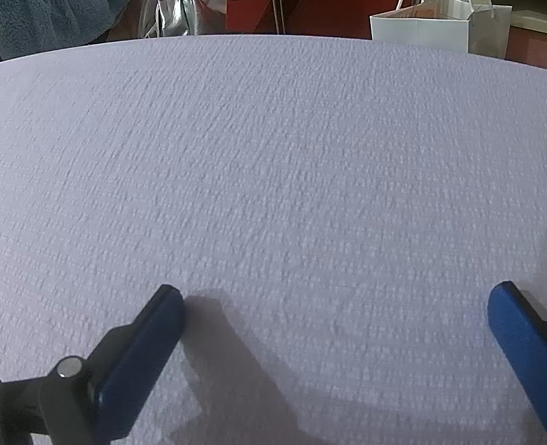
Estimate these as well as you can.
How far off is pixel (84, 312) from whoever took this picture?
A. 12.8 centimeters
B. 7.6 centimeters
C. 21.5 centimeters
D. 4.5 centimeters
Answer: A. 12.8 centimeters
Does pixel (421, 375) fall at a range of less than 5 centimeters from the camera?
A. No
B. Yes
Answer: A. No
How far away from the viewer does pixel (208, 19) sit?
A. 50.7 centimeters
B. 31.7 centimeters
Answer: A. 50.7 centimeters
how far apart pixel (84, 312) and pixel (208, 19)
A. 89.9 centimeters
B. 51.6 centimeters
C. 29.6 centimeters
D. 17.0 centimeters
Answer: B. 51.6 centimeters
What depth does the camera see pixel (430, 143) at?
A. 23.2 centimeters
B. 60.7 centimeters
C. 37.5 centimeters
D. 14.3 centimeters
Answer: D. 14.3 centimeters
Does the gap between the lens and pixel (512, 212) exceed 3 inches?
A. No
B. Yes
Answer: B. Yes
